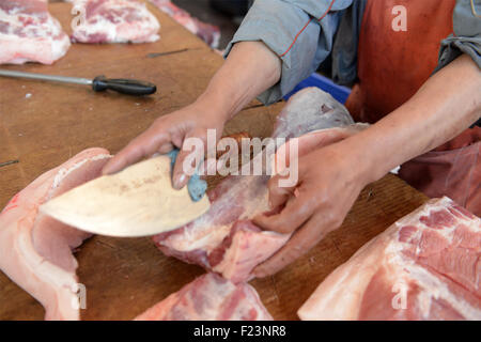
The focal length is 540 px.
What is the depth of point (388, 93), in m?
0.921
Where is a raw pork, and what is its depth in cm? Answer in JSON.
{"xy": [248, 199], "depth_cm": 73.8}
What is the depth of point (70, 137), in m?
0.914
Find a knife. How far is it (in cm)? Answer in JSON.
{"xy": [129, 202], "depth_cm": 64.3}
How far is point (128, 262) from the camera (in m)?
0.711
